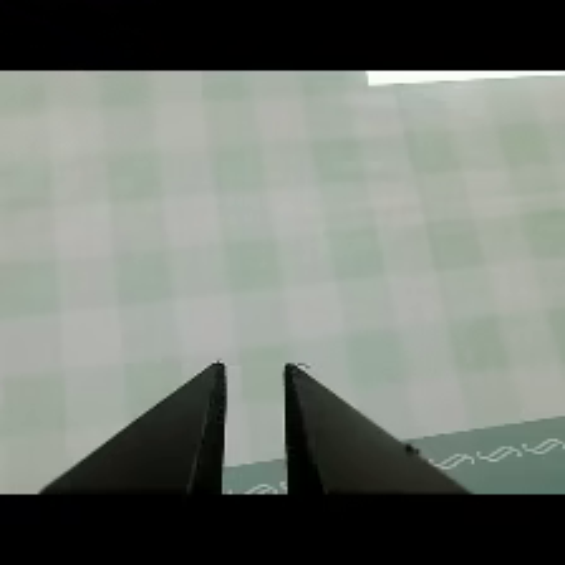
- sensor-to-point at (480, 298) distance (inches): 17.9
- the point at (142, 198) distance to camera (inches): 17.7
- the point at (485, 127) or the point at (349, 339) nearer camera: point at (349, 339)
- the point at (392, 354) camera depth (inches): 17.1
